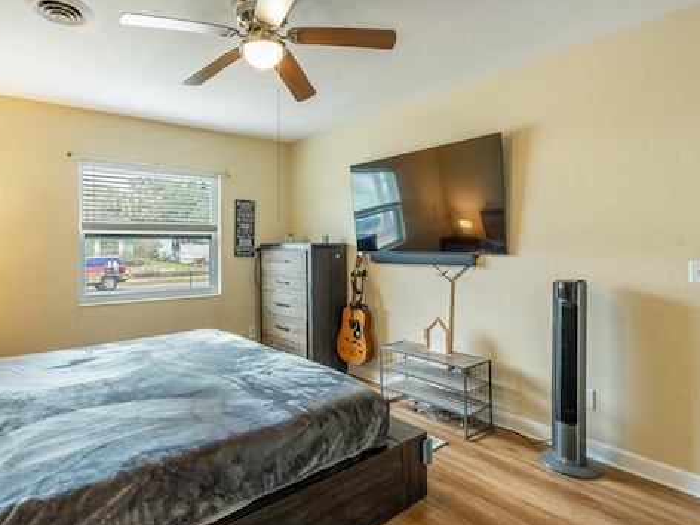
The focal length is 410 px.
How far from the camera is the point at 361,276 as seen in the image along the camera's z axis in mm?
4008

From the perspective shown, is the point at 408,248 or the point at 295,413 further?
the point at 408,248

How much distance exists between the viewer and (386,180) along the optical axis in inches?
142

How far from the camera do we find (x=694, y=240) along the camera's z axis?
234cm

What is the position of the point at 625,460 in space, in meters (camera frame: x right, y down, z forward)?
(1.55, 1.12, 2.59)

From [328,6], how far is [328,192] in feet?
7.93

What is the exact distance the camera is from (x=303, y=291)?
154 inches

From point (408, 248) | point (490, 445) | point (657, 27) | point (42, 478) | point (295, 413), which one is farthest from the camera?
point (408, 248)

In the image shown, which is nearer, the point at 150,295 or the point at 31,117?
the point at 31,117

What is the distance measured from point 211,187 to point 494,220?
2.83 metres

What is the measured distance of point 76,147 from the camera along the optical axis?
10.8 ft

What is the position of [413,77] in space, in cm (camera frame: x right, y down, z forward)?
(45, -135, 300)

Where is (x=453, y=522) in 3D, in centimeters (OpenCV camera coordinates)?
(47, 121, 205)

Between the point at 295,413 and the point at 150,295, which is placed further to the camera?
the point at 150,295

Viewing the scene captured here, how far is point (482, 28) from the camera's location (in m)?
2.35

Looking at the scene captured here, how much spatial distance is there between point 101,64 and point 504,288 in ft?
10.3

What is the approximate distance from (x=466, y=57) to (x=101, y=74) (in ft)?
8.11

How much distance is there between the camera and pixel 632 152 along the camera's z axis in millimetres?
2495

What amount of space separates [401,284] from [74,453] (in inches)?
110

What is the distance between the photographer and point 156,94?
9.92 feet

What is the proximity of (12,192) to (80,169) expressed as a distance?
1.77ft

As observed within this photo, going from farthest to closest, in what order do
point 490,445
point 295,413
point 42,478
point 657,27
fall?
point 490,445
point 657,27
point 295,413
point 42,478
